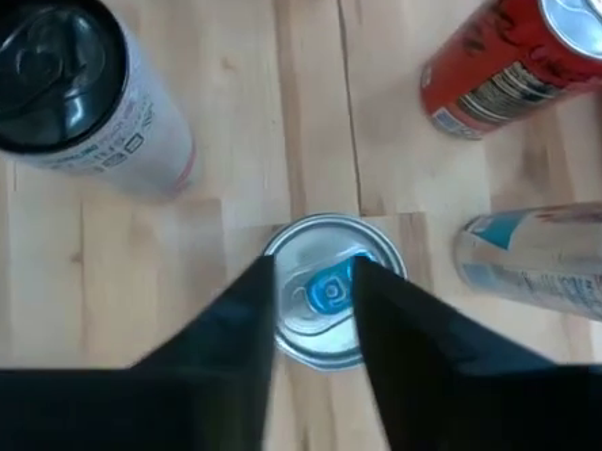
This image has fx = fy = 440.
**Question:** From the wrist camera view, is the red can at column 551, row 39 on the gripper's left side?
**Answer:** no

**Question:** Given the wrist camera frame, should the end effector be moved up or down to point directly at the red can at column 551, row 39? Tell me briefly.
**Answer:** Up.

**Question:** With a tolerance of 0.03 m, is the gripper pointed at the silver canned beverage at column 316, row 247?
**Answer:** yes

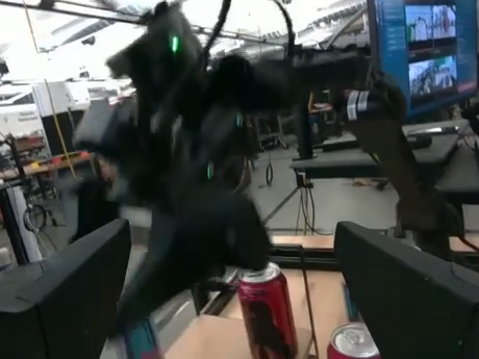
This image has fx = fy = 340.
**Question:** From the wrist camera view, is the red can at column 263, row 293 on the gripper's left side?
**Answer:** no

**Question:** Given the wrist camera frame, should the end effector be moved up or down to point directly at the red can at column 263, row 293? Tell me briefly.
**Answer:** Down.

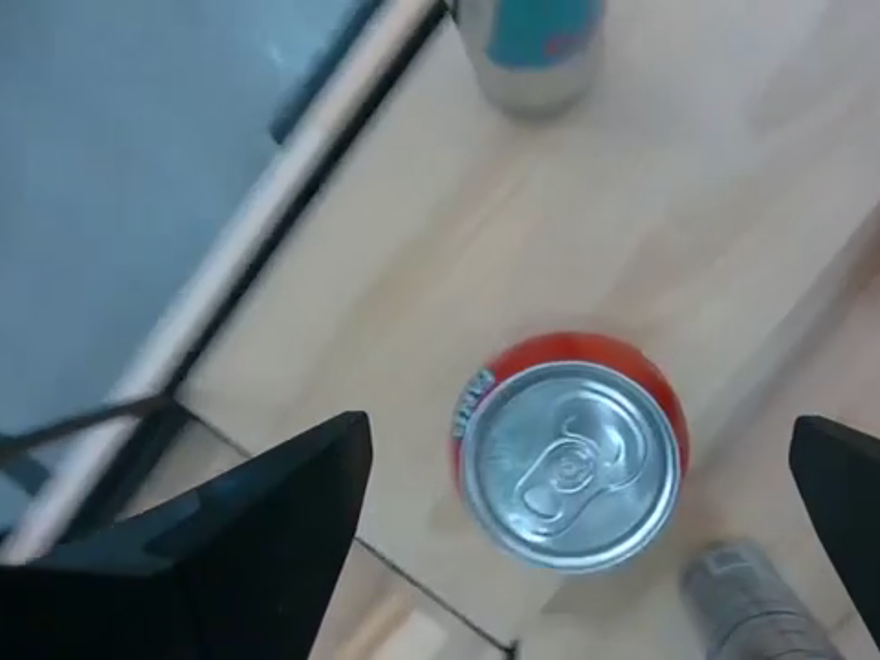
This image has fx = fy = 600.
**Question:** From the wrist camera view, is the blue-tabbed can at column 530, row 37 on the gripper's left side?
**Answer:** yes

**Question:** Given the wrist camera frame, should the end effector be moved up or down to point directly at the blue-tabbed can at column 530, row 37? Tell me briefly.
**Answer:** Up.

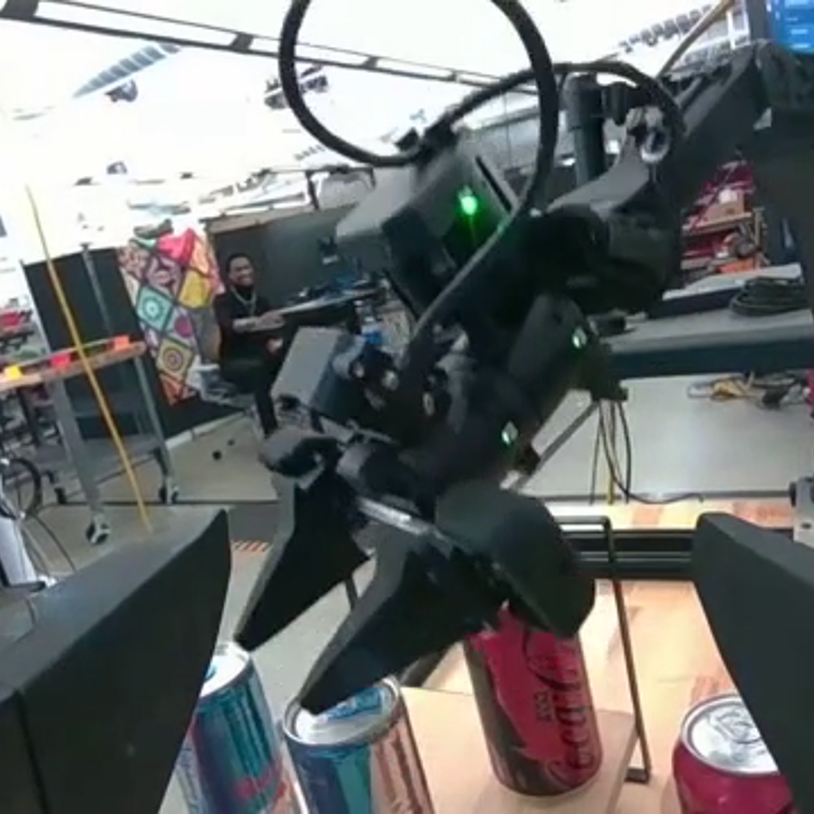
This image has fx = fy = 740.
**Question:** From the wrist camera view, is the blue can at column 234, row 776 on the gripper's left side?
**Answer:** yes

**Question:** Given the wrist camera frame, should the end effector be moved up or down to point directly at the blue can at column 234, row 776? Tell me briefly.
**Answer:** Down.

